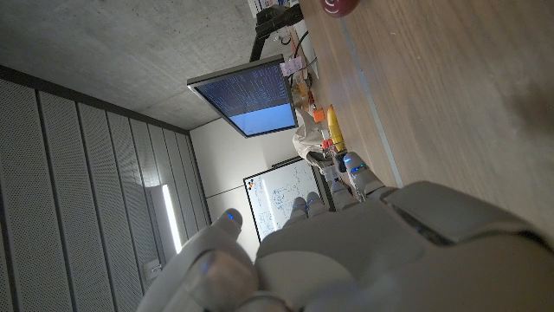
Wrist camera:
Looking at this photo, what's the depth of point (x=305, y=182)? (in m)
Estimated at 1.974 m.
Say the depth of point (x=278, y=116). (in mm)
It's 1051 mm away.
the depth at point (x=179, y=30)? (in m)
Depth: 1.167 m.
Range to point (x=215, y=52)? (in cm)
141.8 cm or so.
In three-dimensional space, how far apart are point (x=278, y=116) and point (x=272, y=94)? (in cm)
About 21.2 cm.
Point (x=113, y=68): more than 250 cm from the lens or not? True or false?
false
